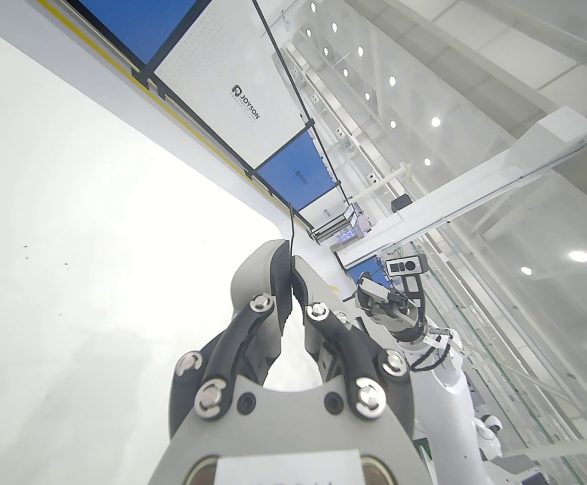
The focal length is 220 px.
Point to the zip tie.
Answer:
[291, 224]

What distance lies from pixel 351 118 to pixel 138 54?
4.61 metres

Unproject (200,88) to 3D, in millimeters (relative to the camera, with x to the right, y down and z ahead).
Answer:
(-819, -1499, 1834)

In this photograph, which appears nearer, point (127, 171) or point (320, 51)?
point (127, 171)

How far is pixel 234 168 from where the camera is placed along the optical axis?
2.39 metres

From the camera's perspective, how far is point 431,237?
14.550 feet

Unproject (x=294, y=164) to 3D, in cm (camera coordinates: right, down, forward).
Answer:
(4.7, -118.2, 265.0)

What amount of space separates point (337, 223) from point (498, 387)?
4674 mm

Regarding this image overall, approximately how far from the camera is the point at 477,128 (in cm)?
295.1

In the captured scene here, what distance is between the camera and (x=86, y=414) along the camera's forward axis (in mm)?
155

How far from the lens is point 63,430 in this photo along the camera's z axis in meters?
0.14

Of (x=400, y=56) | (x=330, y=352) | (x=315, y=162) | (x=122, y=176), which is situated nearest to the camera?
(x=330, y=352)

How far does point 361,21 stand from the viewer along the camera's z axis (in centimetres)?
388.7

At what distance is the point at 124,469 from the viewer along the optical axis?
0.15 m

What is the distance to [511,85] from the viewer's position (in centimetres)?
235.9

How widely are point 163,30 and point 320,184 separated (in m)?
2.15

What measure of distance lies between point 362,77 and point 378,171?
6.488ft

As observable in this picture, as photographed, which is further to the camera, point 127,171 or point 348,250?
point 348,250
